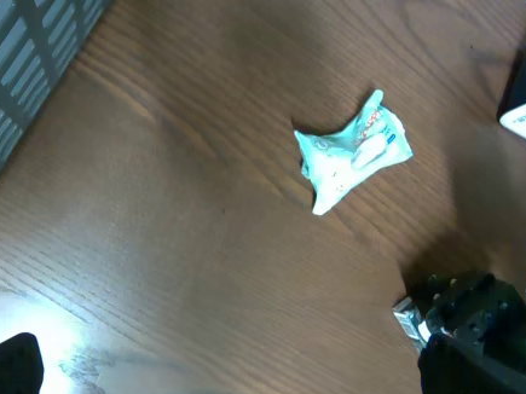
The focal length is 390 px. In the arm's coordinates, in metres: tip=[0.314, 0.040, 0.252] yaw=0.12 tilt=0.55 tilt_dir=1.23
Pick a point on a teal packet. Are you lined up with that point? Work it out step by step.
Teal packet: pixel (347, 155)
Spot straight below the gripper: (148, 265)
Gap right in the image ≈ 0.170 m
Gap up in the image ≈ 0.101 m
Image right, in the arm's axes = (cos(yaw), sin(yaw)) = (cos(0.12), sin(0.12)) = (0.993, 0.120)
Image up, in the arm's axes = (-sin(yaw), cos(yaw)) = (-0.120, 0.993)
Move = gap right × image right + gap up × image up = 0.170 × (0.993, 0.120) + 0.101 × (-0.120, 0.993) = (0.157, 0.121) m
Goal = tip + move = (0.314, 0.040) + (0.157, 0.121) = (0.471, 0.161) m
Length of the move = √(0.157² + 0.121²) = 0.198 m
Lined up (within 0.02 m)? 0.198 ≥ 0.02, so no
